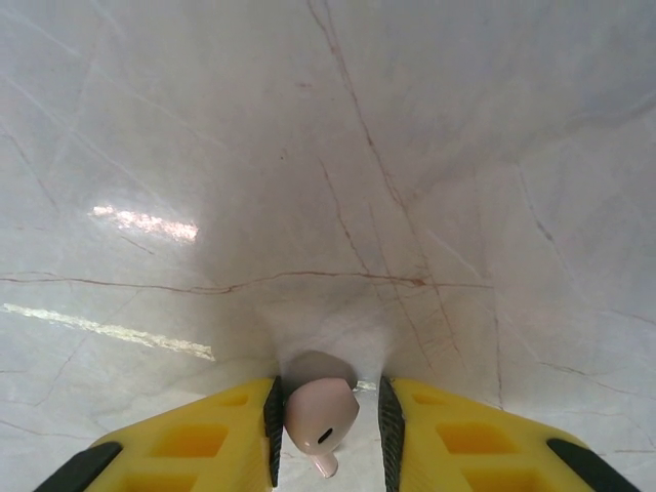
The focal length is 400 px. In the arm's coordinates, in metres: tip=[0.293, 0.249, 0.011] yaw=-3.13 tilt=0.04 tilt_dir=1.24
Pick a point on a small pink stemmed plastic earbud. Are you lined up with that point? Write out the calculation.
Small pink stemmed plastic earbud: at (320, 409)
Spot straight below the gripper: (329, 399)
Offset right in the image ≈ -0.002 m
Offset up in the image ≈ 0.005 m (as if seen from straight overhead; perspective puts the point's pixel below the landing spot)
Image right, in the arm's axes = (cos(yaw), sin(yaw)) = (cos(-3.13), sin(-3.13)) = (-1.000, -0.012)
Image up, in the arm's axes = (-sin(yaw), cos(yaw)) = (0.012, -1.000)
Move = offset right × image right + offset up × image up = -0.002 × (-1.000, -0.012) + 0.005 × (0.012, -1.000) = (0.002, -0.005) m
New position = tip + move = (0.293, 0.249) + (0.002, -0.005) = (0.295, 0.244) m
Length of the move = √(0.002² + (-0.005)²) = 0.005 m
Lined up (within 0.02 m)? 0.005 < 0.02, so yes
